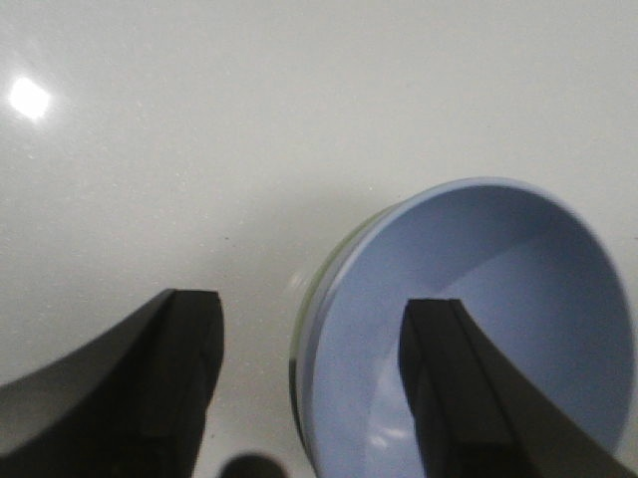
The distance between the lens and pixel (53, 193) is 222 mm.
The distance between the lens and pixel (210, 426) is 219 mm.
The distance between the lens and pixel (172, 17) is 241 mm.
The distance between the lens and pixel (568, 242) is 188 mm.
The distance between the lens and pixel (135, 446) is 74 mm.
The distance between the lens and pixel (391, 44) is 255 mm.
